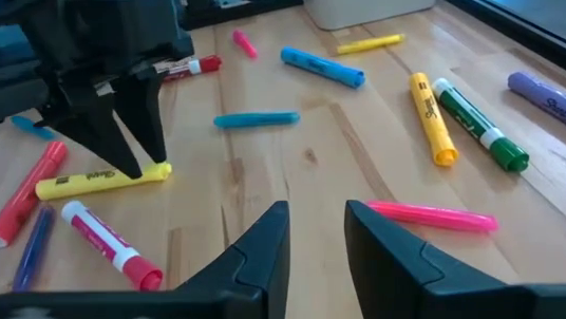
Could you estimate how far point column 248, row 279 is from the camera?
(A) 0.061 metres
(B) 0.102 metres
(A)
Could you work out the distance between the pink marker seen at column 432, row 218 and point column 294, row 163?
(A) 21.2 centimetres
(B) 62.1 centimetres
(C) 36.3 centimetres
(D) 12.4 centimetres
(D)
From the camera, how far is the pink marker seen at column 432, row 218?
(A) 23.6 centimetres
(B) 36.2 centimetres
(A)
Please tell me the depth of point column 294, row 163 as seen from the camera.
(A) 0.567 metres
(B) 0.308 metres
(B)
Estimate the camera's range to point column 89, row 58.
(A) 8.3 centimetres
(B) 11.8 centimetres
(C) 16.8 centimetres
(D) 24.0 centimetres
(D)
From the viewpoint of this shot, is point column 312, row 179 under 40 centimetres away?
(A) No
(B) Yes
(B)
